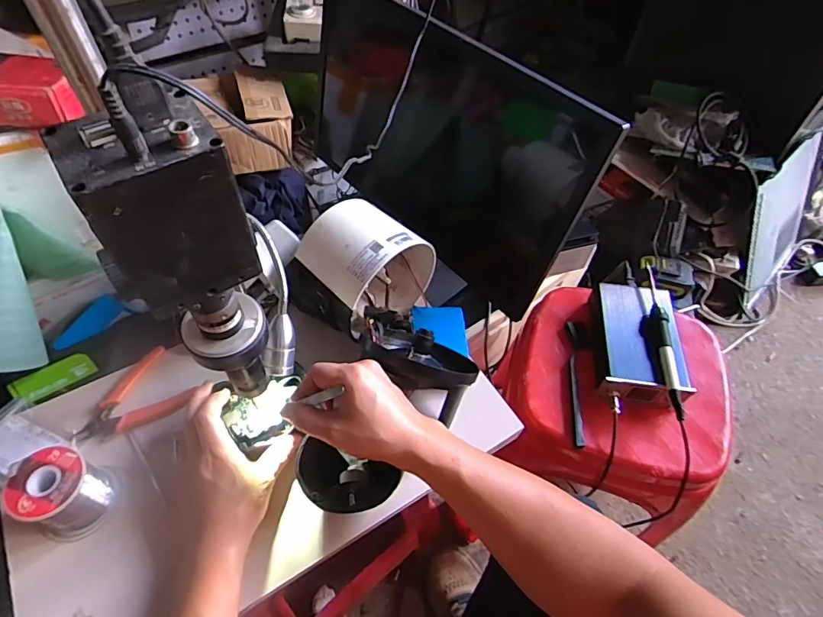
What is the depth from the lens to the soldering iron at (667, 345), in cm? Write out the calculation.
Opposite edges: (648, 268), (680, 423)
Actual size across the view ≈ 19.7 cm
Size in pixels = √((680 - 648)² + (423 - 268)²) = 158 px
Focal length ≈ 470 px
Depth = focal length × actual size / size in pixels = 470 × 19.7 / 158 = 58.6 cm
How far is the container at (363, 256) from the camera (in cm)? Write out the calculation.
Opposite edges: (313, 222), (421, 297)
Actual size across the view ≈ 15.8 cm
Size in pixels = √((421 - 313)² + (297 - 222)²) = 131 px
Depth = focal length × actual size / size in pixels = 470 × 15.8 / 131 = 56.7 cm
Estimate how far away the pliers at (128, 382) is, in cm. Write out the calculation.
Opposite edges: (73, 437), (196, 387)
Actual size across the view ≈ 14.6 cm
Size in pixels = √((196 - 73)² + (437 - 387)²) = 133 px
Depth = focal length × actual size / size in pixels = 470 × 14.6 / 133 = 51.6 cm
